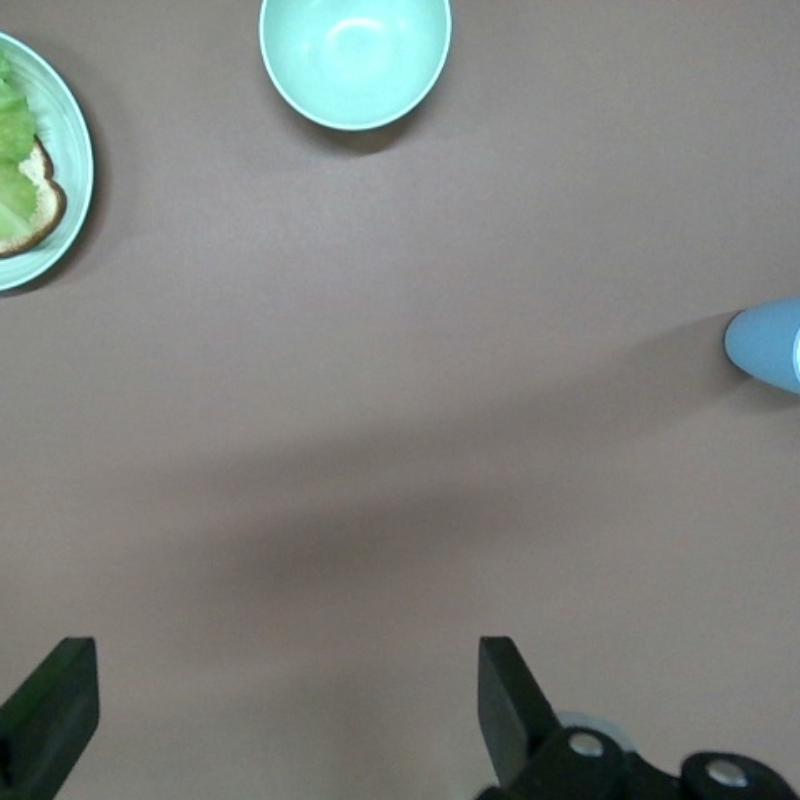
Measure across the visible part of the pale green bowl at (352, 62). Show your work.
Actual size ≈ 12.7 cm
Edge pixels: (265, 65), (444, 65)
Size in pixels = 444 - 265 = 179 px
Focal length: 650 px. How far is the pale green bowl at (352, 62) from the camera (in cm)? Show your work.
Depth = focal length · actual size / size in pixels = 650 · 12.7 / 179 = 46.1 cm
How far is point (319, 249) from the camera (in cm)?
52.6
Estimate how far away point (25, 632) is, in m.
0.587
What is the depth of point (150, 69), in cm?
50.3
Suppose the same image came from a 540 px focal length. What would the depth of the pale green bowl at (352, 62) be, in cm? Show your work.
Depth = focal length · actual size / size in pixels = 540 · 12.7 / 179 = 38.3 cm
